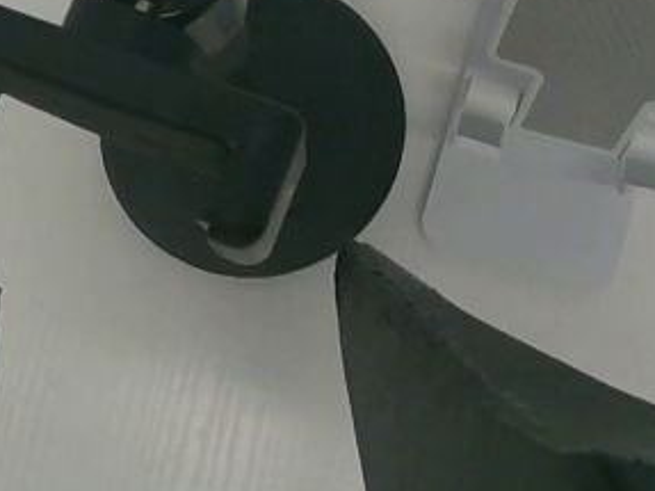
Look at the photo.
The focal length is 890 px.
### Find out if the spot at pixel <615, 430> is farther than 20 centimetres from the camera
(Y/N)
N

